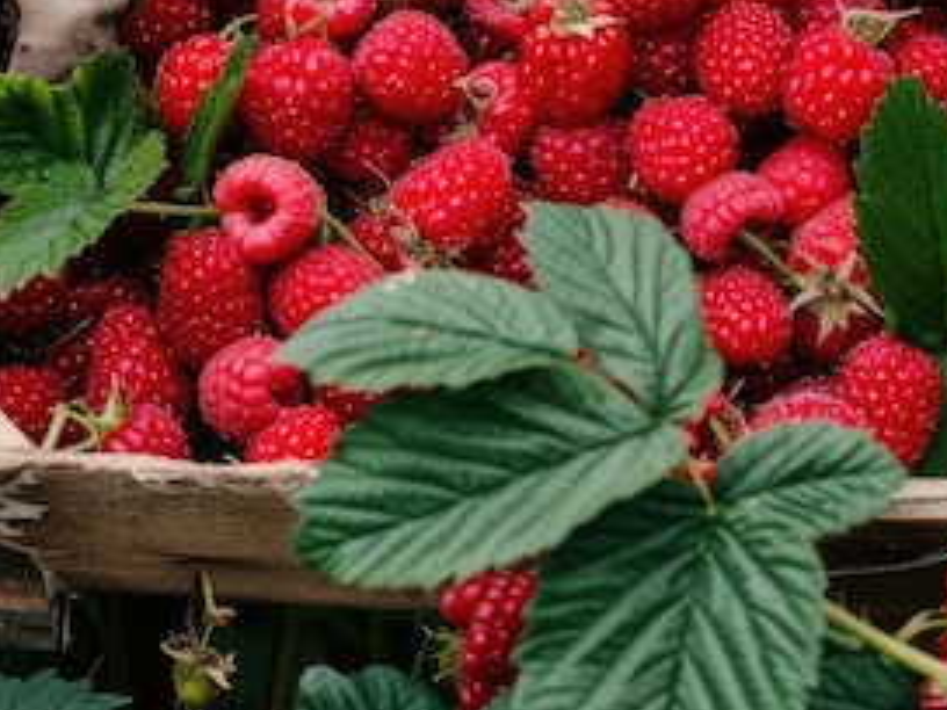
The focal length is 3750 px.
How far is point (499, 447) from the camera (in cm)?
84.5
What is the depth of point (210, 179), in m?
1.04
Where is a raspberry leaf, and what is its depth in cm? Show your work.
Pixel: (475, 478)
Endpoints: (297, 530), (677, 422)
Apparent size = sqrt((677 - 297)**2 + (530 - 422)**2) = 395 px
Actual size ~ 8.9 cm
Distance from the camera = focal length * actual size / apparent size = 3750 * 8.9 / 395 = 84.5 cm
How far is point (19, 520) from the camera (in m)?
0.93
